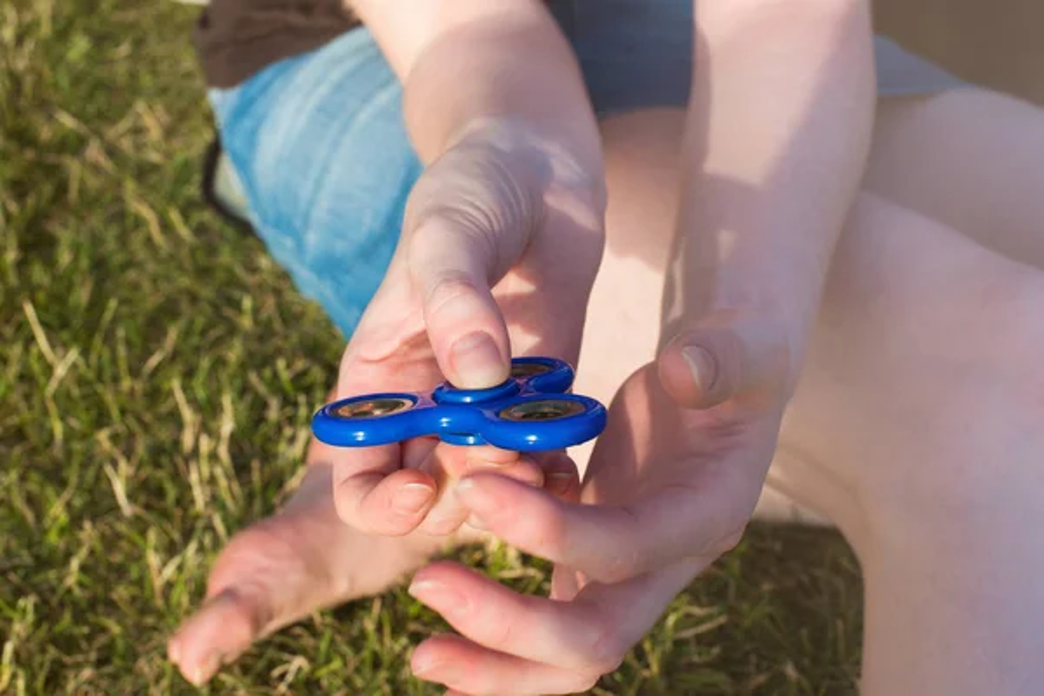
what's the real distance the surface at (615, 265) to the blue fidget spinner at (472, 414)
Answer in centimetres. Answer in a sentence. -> The direct distance between the surface at (615, 265) and the blue fidget spinner at (472, 414) works out to 21.7 centimetres.
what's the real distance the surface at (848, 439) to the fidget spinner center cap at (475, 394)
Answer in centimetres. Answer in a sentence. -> The direct distance between the surface at (848, 439) and the fidget spinner center cap at (475, 394) works out to 18.7 centimetres.
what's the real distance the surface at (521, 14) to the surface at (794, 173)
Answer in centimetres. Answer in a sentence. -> The direct distance between the surface at (521, 14) and the surface at (794, 173) works out to 12.0 centimetres.
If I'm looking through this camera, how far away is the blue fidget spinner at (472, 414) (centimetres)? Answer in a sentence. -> In camera coordinates, the blue fidget spinner at (472, 414) has a depth of 46.0 centimetres.
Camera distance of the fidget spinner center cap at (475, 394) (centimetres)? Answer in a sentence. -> Looking through the camera, the fidget spinner center cap at (475, 394) is about 46.5 centimetres away.
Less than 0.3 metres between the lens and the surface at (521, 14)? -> nope
